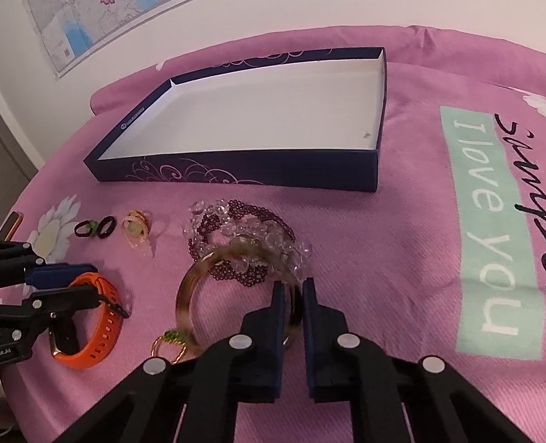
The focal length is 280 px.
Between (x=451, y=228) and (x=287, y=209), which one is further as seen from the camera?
(x=287, y=209)

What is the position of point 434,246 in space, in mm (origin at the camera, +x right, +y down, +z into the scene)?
(82, 13, 122)

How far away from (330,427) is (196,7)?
1.656ft

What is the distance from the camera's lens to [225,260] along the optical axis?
143 mm

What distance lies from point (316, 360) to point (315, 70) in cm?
29.2

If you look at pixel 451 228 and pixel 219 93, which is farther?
pixel 219 93

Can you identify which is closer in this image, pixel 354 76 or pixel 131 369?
pixel 131 369

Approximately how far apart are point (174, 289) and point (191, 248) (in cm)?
2.6

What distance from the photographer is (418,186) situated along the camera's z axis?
149mm

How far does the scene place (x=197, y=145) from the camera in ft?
0.80

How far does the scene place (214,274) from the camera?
14.6 centimetres

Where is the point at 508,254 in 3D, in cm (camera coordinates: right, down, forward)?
(12.2, 1.8, 10.4)

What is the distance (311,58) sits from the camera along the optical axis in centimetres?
26.6

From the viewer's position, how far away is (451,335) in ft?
0.30

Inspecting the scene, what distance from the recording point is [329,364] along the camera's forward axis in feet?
0.23

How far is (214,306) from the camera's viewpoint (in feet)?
0.45

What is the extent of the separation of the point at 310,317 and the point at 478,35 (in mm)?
384
